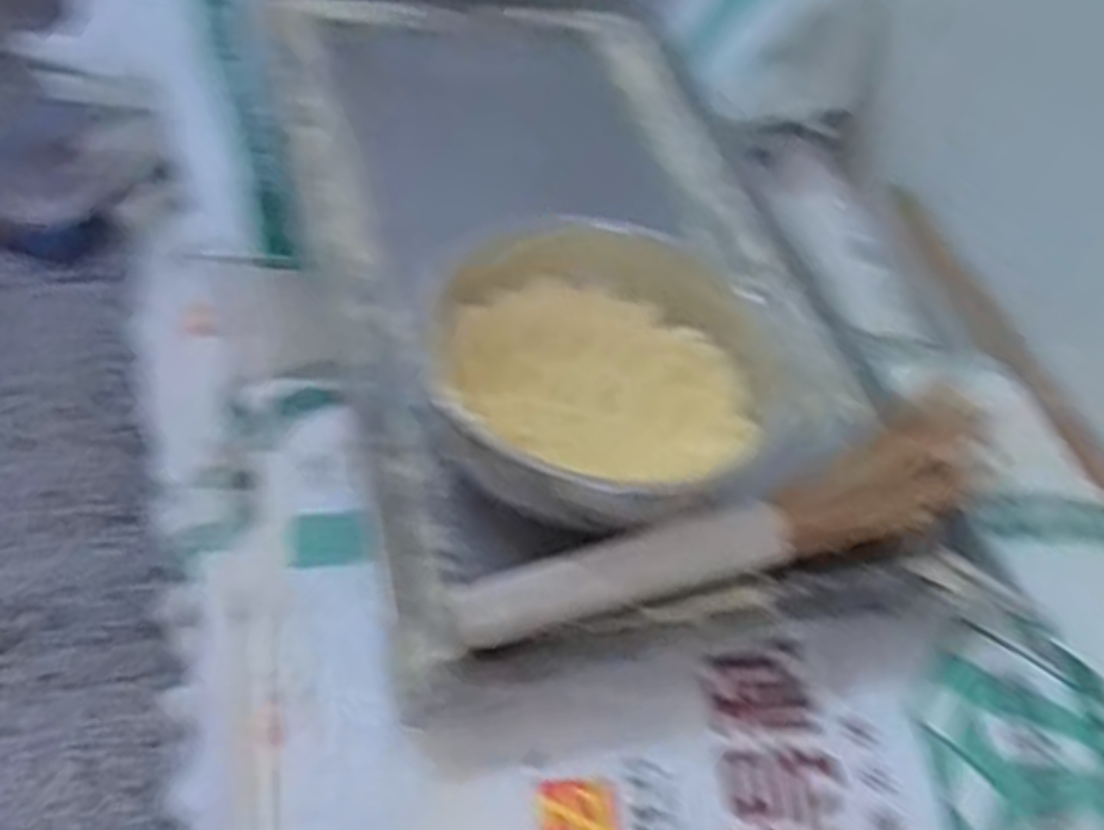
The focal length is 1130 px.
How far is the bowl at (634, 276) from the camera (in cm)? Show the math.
Edges: (425, 383), (787, 383)
Physical size ≈ 25.9 cm
Size in the image = 787 - 425 = 362 px
Distance = focal length * physical size / size in the image = 1130 * 25.9 / 362 = 80.8 cm
